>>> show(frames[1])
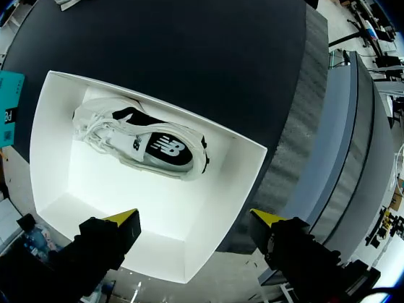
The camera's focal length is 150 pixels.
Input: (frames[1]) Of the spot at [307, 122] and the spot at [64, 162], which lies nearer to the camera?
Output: The spot at [64, 162].
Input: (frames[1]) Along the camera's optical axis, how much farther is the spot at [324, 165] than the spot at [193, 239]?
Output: Around 10.0 cm.
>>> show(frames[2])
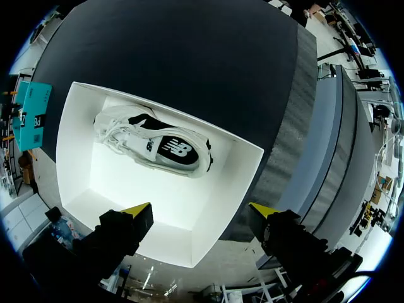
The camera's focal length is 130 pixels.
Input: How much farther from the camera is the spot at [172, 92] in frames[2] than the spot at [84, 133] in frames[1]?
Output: 9.3 cm.
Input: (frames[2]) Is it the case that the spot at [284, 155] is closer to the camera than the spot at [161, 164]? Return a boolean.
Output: False
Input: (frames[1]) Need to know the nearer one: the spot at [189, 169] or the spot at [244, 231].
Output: The spot at [189, 169].
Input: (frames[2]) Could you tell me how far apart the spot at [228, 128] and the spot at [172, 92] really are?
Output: Around 16.2 cm.
